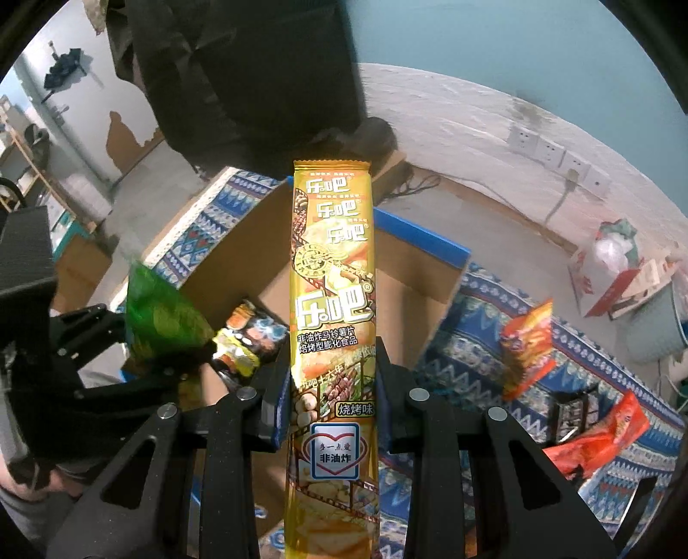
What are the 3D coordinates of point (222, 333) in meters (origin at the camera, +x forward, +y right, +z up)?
(0.291, -0.131, -0.066)

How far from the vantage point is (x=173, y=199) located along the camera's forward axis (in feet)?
4.009

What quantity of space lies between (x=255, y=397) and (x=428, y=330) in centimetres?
24.4

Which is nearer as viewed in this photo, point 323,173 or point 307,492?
point 307,492

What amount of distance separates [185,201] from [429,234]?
131.9cm

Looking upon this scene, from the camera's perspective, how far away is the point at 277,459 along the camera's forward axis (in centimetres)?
23.9

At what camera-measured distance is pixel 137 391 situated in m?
0.104

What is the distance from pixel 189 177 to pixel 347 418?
158.9 centimetres

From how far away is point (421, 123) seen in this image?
28.10 inches

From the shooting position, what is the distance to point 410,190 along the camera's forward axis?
2.862ft

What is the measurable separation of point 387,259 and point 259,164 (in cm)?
52.4

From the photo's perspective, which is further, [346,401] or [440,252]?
[440,252]

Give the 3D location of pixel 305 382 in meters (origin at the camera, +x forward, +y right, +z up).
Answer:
(0.093, -0.010, -0.039)

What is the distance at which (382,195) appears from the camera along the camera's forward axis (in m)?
0.850

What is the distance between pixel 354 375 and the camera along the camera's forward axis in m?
0.095

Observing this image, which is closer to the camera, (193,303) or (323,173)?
(323,173)

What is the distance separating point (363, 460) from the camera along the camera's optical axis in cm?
8.3
